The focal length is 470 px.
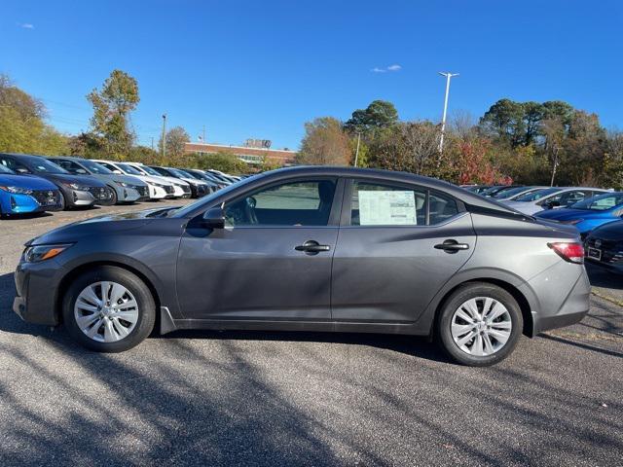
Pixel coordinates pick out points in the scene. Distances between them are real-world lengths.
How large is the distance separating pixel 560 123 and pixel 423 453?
6596 cm

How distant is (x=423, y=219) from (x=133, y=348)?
263 cm

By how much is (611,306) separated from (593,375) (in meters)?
2.50

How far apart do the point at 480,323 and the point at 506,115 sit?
7295 cm

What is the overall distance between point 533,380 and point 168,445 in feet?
9.02

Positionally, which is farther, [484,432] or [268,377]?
[268,377]

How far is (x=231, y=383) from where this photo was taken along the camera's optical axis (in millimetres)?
3402

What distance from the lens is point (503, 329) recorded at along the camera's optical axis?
3.85 meters

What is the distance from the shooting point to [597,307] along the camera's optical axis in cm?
579

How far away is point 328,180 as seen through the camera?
3.99 metres

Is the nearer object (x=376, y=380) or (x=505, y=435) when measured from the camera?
(x=505, y=435)

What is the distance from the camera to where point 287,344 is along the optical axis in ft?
13.6

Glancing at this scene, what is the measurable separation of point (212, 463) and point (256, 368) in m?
1.18

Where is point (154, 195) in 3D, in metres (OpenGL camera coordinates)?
(-6.06, 1.48, -18.16)

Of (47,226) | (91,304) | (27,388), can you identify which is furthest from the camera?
(47,226)

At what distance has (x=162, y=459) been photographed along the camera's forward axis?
2.50 m

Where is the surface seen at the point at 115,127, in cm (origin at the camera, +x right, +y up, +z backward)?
(-1557, 838, -3741)

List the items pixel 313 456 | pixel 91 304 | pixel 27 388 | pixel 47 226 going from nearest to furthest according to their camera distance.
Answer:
1. pixel 313 456
2. pixel 27 388
3. pixel 91 304
4. pixel 47 226

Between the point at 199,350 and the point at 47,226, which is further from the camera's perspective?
the point at 47,226

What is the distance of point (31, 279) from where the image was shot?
3766 millimetres

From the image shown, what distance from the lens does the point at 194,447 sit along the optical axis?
104 inches

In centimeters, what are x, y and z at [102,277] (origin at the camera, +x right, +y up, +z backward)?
(-166, -35, -374)

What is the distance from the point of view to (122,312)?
12.3 ft
